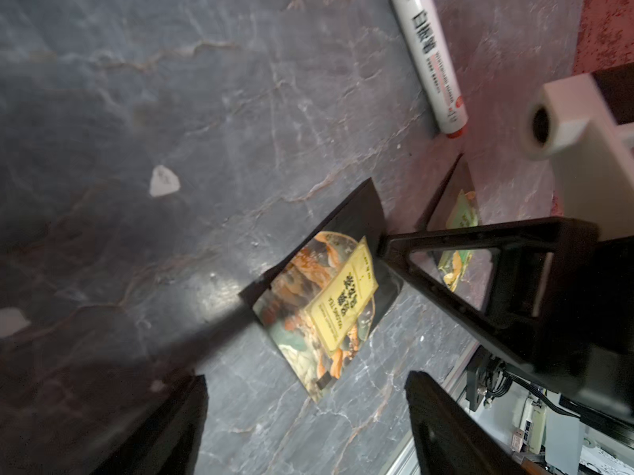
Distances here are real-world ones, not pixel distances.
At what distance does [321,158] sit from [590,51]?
599 millimetres

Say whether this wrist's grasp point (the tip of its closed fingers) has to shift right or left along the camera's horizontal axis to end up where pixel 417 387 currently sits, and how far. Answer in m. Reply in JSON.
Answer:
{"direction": "right", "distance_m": 0.036}

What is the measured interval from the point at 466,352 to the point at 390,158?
0.259 m

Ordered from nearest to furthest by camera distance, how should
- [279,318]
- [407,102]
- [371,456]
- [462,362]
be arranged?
[279,318], [407,102], [371,456], [462,362]

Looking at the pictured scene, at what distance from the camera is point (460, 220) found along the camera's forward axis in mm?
223

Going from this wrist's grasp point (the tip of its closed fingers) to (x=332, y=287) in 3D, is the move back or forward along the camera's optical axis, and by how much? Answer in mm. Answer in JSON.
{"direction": "forward", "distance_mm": 37}

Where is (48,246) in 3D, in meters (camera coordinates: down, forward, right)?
(0.002, 0.064, -0.067)

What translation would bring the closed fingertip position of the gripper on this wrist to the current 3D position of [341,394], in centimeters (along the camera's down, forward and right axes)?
(3.7, 6.4, 1.8)

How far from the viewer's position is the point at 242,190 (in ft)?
0.316

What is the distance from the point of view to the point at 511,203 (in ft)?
1.075

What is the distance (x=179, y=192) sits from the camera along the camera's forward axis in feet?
0.270

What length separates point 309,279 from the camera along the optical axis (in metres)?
0.123

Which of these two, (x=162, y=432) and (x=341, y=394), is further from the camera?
(x=341, y=394)

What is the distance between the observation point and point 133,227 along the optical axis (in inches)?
2.98

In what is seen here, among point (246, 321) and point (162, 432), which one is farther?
point (246, 321)

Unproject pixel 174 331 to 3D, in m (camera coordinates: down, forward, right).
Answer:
(0.030, 0.089, -0.048)

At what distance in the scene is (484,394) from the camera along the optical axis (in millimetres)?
322

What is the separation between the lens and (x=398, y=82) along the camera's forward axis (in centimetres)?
14.6

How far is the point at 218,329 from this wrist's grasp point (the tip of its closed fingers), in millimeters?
38

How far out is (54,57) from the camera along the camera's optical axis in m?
0.060

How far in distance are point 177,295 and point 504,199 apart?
0.343m

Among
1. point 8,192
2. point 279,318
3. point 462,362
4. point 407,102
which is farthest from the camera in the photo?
point 462,362

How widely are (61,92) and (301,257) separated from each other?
0.089 metres

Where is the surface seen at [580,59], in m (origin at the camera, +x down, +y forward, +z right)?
(-0.277, 0.454, 0.435)

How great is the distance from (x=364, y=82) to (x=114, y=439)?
0.162 meters

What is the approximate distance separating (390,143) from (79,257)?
14.3 centimetres

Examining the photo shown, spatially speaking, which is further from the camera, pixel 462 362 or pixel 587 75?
pixel 462 362
